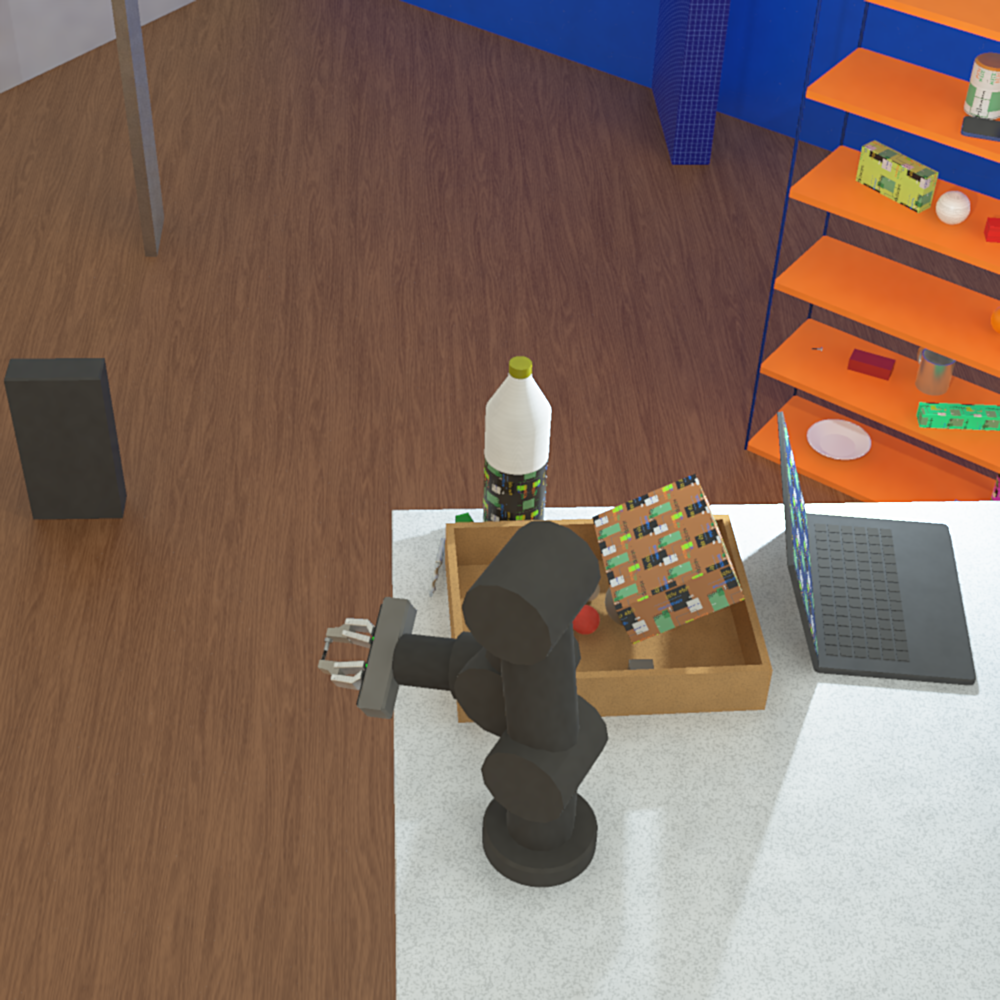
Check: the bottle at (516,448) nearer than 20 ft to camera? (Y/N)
Y
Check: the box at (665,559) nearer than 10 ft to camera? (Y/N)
Y
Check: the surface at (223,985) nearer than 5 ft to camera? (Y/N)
N
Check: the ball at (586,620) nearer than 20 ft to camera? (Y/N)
Y
